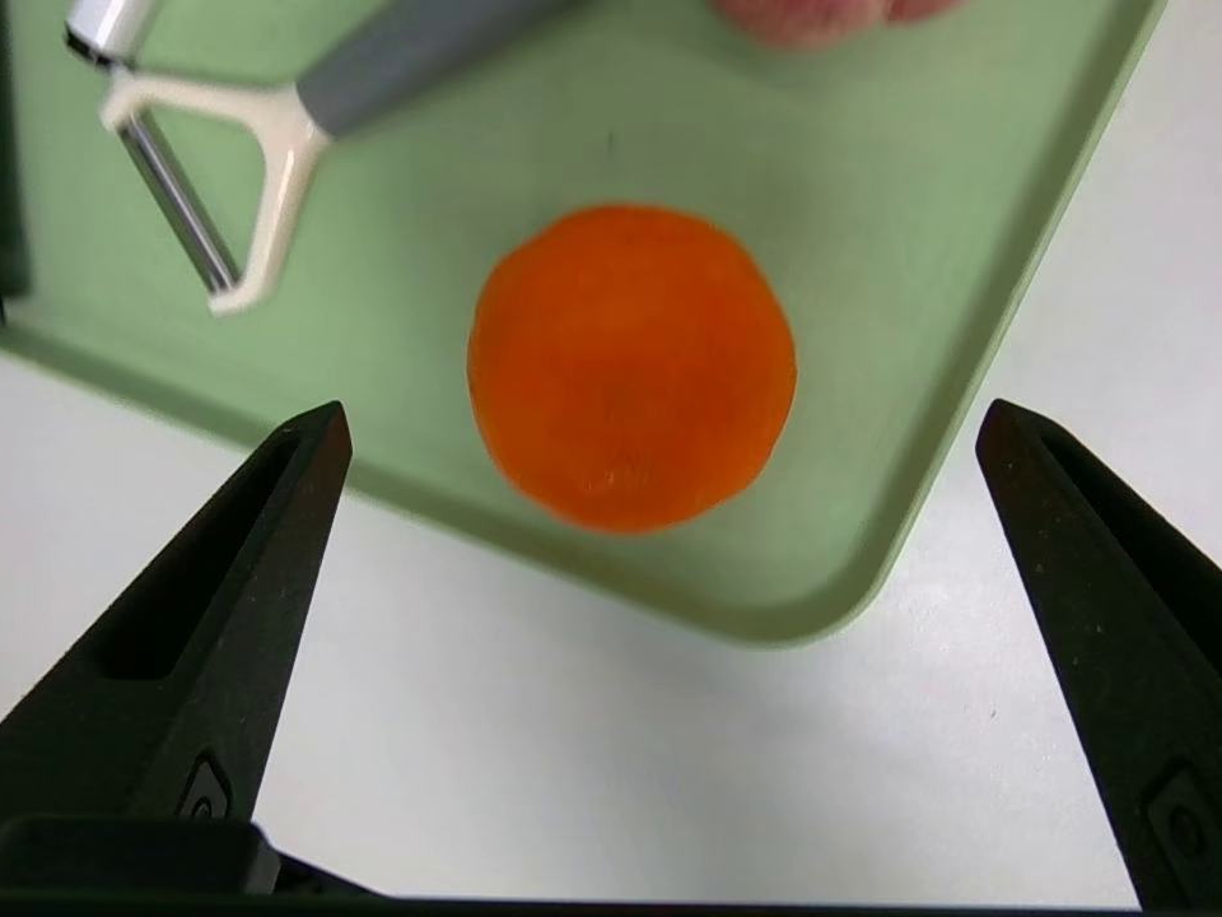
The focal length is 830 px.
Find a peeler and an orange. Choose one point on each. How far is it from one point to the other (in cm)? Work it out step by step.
Peeler: pixel (331, 106), depth ≈ 21.8 cm
Orange: pixel (630, 335), depth ≈ 15.9 cm
Difference across the image ≈ 10.3 cm
Depth difference = 21.8 - 15.9 = 5.9 cm
Straight-line distance = sqrt(difference across the image^2 + depth difference^2) = sqrt(10.3^2 + 5.9^2) = 11.9 cm
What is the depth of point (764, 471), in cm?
23.0
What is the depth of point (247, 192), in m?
0.235
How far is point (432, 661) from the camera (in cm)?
25.8
